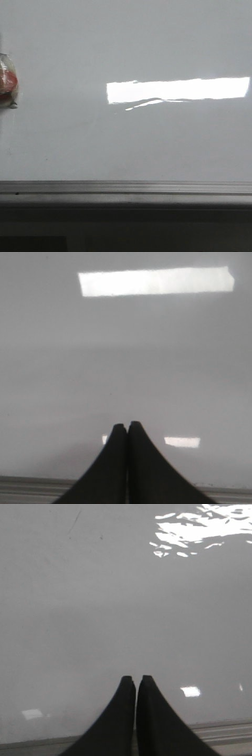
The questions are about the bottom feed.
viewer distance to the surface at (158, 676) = 0.151 meters
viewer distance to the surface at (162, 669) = 0.152 meters
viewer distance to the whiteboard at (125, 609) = 0.159 meters
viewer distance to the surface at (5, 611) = 0.168 meters
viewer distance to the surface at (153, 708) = 0.086 meters
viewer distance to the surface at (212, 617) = 0.153 meters
